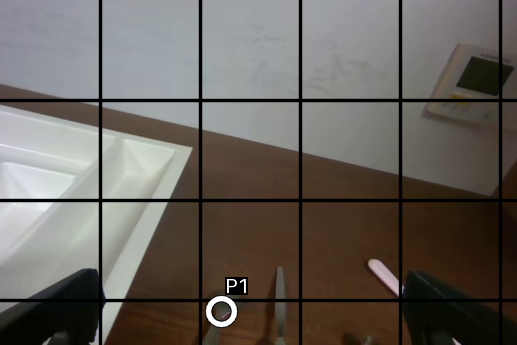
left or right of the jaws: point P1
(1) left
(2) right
(1)
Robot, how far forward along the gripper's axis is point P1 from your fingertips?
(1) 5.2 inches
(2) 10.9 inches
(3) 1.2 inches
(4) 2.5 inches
(1)
